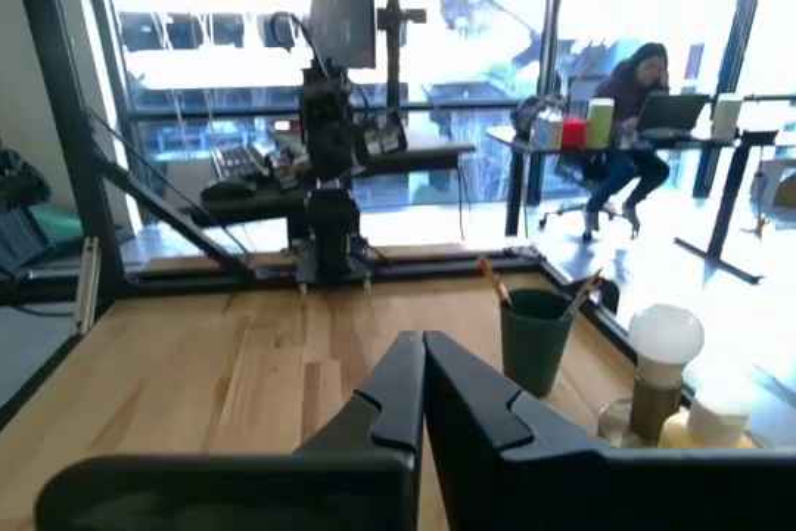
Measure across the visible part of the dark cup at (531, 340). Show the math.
Real size ≈ 6.5 cm
Edges: (501, 331), (562, 349)
Apparent size = √((562 − 501)² + (349 − 331)²) = 64 px
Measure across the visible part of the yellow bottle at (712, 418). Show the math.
Real size ≈ 4.7 cm
Edges: (667, 418), (748, 418)
Apparent size = 748 − 667 = 81 px
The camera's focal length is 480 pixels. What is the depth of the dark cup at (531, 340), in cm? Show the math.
Distance = focal length × real size ÷ apparent size = 480 × 6.5 ÷ 64 = 48.8 cm
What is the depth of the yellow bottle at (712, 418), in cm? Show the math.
Distance = focal length × real size ÷ apparent size = 480 × 4.7 ÷ 81 = 27.9 cm
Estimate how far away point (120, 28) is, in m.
3.223
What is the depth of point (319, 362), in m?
0.613
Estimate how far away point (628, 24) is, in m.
3.499
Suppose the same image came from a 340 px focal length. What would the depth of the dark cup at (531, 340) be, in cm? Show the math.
Distance = focal length × real size ÷ apparent size = 340 × 6.5 ÷ 64 = 34.5 cm
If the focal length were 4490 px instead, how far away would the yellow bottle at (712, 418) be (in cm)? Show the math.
Distance = focal length × real size ÷ apparent size = 4490 × 4.7 ÷ 81 = 260.5 cm
